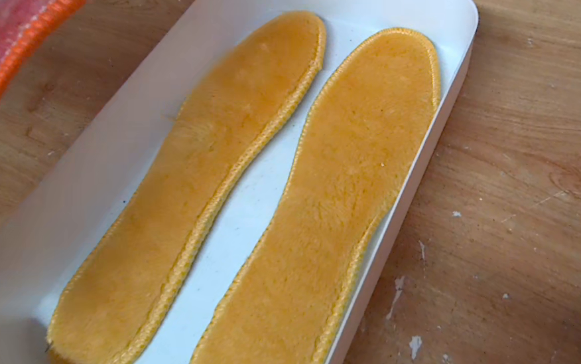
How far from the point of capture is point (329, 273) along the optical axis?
23.3 cm

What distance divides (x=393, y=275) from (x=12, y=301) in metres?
0.199

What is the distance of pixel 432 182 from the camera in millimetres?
244

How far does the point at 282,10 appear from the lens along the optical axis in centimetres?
34.5

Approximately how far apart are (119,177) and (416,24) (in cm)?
20.6

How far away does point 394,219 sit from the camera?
0.208 metres

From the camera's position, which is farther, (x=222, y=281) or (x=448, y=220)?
(x=222, y=281)

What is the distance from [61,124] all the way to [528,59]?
325 mm

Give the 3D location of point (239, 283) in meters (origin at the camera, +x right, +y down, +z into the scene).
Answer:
(-0.022, 0.048, 0.250)

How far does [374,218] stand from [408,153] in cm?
4.0

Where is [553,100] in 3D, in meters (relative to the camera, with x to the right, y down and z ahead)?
(0.159, -0.046, 0.238)

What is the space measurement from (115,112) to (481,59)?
0.742ft

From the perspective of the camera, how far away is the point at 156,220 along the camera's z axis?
0.283 meters

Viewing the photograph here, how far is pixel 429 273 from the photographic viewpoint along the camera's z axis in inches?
8.75

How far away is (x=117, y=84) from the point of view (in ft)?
1.212

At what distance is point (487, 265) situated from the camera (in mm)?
213

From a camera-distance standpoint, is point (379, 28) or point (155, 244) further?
point (379, 28)

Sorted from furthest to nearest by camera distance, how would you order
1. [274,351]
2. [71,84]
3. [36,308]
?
[71,84]
[36,308]
[274,351]

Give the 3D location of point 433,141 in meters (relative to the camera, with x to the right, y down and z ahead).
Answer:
(0.079, -0.021, 0.235)

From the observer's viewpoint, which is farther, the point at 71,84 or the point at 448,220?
the point at 71,84

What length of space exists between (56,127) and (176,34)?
0.113m

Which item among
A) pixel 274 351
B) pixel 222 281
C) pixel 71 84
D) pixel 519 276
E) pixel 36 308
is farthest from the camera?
pixel 71 84

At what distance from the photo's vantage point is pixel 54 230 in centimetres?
29.0
